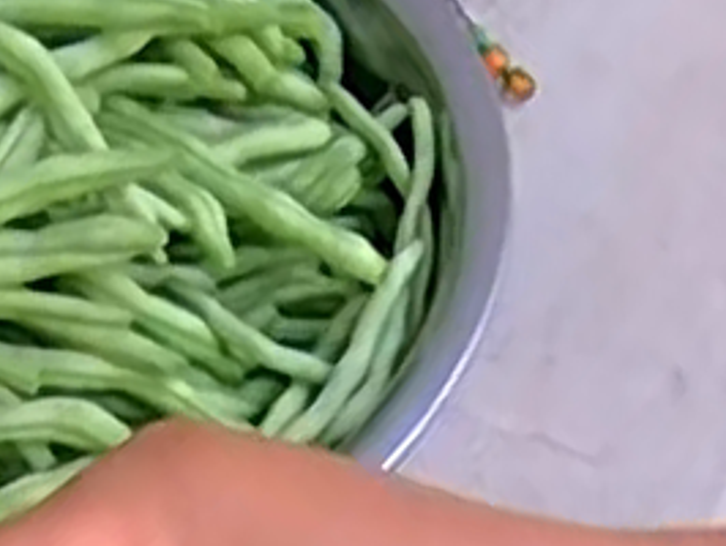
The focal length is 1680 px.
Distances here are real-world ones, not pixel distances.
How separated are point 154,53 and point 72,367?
0.337ft

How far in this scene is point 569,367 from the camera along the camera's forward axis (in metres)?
0.595

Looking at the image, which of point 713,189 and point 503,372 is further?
point 713,189

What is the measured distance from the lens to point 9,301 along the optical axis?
0.419 m

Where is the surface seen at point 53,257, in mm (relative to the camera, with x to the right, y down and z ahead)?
(-77, -4, 418)

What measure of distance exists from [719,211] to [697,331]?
60 millimetres

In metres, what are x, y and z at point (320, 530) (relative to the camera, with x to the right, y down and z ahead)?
(-0.006, 0.034, 0.220)

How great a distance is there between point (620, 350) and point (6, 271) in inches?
10.30

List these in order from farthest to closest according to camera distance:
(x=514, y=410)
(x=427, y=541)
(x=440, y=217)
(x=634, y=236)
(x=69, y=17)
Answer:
(x=634, y=236) > (x=514, y=410) > (x=440, y=217) > (x=69, y=17) > (x=427, y=541)

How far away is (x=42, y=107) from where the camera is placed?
0.437 meters

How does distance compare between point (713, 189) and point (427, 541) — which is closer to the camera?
point (427, 541)

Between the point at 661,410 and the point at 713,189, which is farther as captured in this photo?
the point at 713,189

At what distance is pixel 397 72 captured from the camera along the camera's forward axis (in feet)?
1.908

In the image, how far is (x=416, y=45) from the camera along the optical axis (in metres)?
0.565

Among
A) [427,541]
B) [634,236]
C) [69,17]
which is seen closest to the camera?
[427,541]

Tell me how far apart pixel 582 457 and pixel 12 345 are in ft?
0.715

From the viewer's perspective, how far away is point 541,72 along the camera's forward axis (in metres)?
0.697

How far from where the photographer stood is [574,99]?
68.6cm

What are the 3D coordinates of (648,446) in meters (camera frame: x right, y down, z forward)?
(0.098, 0.060, 0.579)

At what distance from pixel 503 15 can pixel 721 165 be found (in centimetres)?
12.3

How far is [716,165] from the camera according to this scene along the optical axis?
2.181 feet

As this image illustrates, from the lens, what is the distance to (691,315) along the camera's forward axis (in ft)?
2.028

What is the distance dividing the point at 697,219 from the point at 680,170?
23mm
